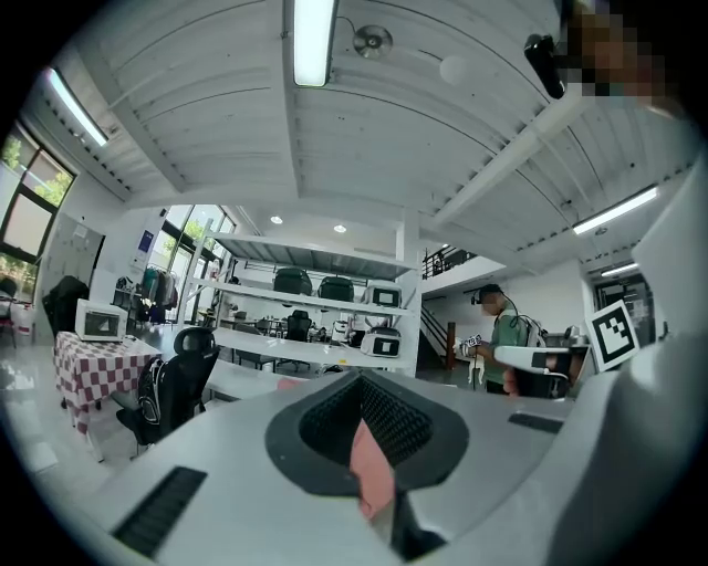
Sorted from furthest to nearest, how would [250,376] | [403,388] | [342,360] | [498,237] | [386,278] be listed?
[498,237] → [386,278] → [250,376] → [342,360] → [403,388]

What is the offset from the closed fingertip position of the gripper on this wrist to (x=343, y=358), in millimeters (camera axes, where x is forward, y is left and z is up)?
(1027, 106, -488)

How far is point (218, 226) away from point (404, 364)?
6.788 metres

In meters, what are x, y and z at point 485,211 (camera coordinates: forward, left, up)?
(1.716, -1.635, 0.928)

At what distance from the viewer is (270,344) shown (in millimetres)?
1237

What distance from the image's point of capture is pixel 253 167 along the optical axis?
4.967 feet

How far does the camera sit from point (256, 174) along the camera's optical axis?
63.73 inches

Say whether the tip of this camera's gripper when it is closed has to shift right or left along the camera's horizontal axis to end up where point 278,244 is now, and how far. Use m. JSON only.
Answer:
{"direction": "left", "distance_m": 0.627}

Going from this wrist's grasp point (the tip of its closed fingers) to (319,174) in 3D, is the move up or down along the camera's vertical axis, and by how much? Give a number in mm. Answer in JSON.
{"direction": "up", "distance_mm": 1286}

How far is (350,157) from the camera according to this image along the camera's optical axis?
55.46 inches

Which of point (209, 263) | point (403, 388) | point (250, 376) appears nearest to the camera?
point (403, 388)

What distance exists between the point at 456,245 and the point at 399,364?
6.450ft

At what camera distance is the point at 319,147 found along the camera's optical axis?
1311 mm

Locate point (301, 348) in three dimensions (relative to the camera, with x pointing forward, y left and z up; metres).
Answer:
(1.268, 0.454, -0.530)

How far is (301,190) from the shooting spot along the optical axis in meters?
1.832

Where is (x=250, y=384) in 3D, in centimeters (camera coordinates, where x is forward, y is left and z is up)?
(113.0, 89.4, -84.3)

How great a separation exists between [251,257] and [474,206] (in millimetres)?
2686

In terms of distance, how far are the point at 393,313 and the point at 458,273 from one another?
10.939 ft

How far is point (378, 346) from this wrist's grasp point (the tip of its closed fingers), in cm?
131.0

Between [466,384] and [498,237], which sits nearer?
[498,237]

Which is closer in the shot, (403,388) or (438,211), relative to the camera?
(403,388)

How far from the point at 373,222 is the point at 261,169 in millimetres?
1521

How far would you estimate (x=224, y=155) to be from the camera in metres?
1.277

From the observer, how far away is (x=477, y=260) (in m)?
3.241

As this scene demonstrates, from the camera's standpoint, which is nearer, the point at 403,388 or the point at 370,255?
the point at 403,388

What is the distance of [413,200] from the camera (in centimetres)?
187.4

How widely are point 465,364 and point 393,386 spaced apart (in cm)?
523.2
